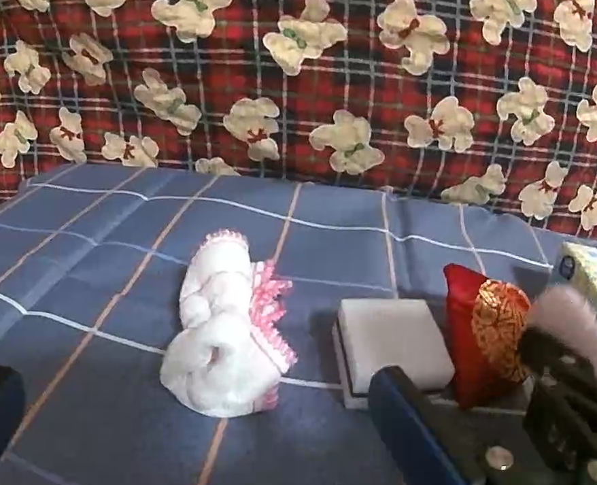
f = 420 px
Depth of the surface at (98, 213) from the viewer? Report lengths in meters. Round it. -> About 0.34 meters.
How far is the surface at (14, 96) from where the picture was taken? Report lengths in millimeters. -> The depth is 422 millimeters.
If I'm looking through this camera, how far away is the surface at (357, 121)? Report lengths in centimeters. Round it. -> The surface at (357, 121) sits about 40 centimeters away.
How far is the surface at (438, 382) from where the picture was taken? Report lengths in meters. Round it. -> 0.19 meters or so.
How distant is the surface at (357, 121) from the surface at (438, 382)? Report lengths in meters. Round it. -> About 0.28 meters.
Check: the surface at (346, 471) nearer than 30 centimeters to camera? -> yes
